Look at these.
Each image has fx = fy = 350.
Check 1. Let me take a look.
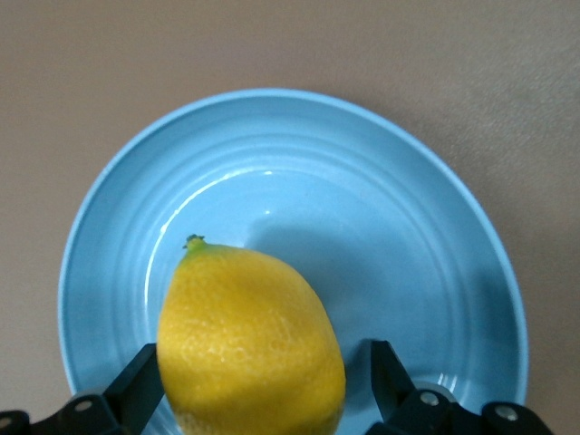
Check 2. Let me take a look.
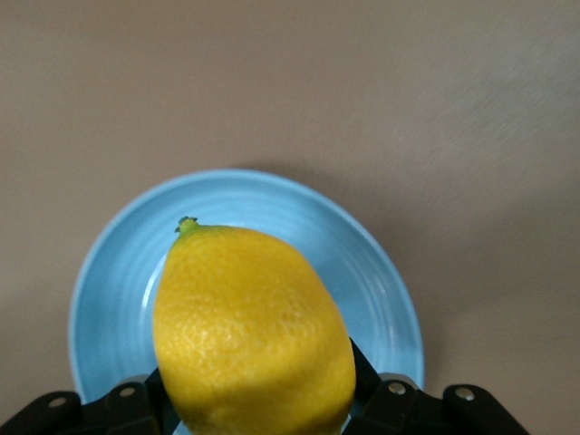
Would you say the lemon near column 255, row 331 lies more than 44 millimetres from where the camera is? Yes.
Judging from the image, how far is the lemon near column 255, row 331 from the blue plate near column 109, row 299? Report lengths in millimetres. 140 millimetres.
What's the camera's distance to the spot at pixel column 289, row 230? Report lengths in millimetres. 190 millimetres.
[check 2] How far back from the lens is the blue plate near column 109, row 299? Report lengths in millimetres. 205 millimetres.
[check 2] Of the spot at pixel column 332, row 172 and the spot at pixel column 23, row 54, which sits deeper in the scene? The spot at pixel column 23, row 54.
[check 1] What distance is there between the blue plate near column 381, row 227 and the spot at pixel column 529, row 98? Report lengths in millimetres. 74 millimetres.
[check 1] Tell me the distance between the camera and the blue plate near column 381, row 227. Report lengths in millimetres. 142 millimetres.
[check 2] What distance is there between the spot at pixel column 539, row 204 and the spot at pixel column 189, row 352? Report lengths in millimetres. 174 millimetres.
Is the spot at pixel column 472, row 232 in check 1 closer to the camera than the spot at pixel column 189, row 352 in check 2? No.
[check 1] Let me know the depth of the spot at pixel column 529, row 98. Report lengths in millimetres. 132 millimetres.
